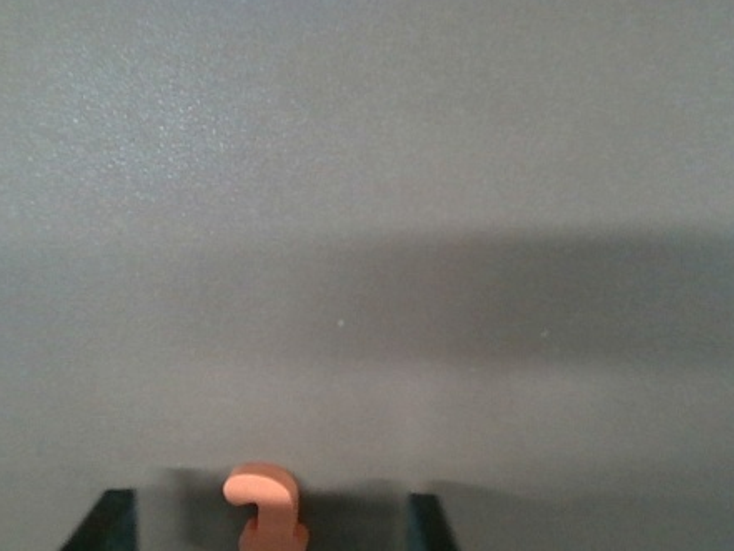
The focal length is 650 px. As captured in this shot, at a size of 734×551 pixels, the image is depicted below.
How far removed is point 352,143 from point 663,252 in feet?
0.248

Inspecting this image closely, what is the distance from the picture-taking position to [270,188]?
156 mm

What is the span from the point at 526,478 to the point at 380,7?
0.386 ft

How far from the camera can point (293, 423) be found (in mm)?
162

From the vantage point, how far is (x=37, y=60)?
156 millimetres

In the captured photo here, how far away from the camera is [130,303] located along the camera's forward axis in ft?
0.529

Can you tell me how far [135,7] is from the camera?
0.502ft

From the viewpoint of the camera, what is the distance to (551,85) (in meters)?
0.150

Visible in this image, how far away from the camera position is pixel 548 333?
0.156 m

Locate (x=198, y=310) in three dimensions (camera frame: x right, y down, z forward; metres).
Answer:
(-0.043, 0.009, 0.160)

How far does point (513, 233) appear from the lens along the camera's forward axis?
154 millimetres

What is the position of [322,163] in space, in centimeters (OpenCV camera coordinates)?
(-1.1, -2.7, 15.5)

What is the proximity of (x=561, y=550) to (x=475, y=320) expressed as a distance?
61mm

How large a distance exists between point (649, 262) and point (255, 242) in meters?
0.092

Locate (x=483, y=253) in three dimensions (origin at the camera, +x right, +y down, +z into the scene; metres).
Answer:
(0.027, -0.005, 0.155)

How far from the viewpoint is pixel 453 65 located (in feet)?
0.493

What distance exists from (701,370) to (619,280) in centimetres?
2.8

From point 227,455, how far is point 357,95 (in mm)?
96
